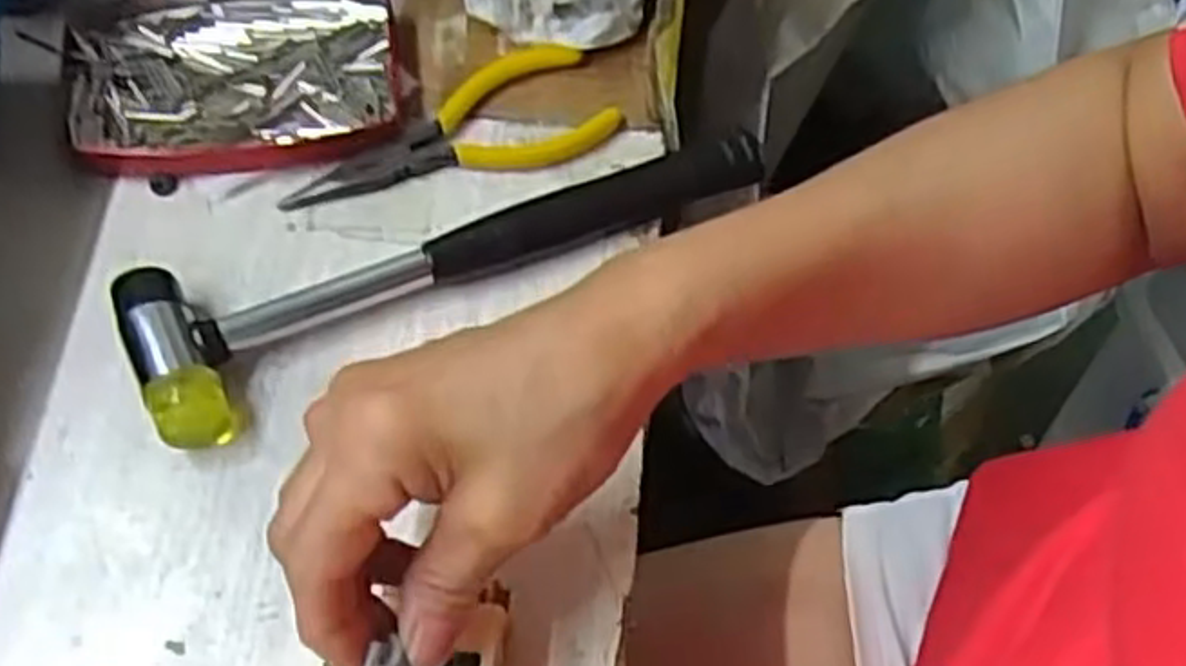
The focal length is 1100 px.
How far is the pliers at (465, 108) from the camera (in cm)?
41.5
